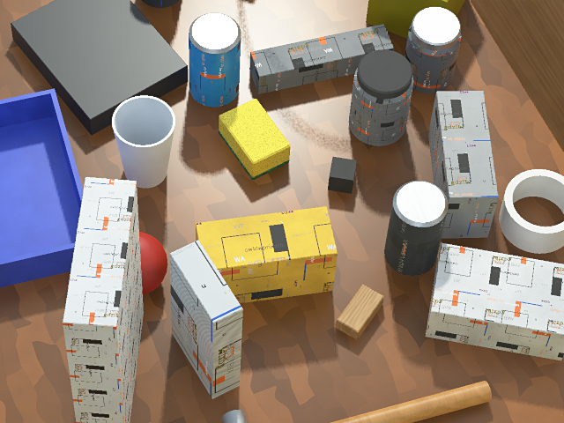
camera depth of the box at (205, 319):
1.91m
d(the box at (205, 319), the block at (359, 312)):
0.25m
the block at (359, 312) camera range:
2.09m
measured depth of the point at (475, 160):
2.13m
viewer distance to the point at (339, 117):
2.27m
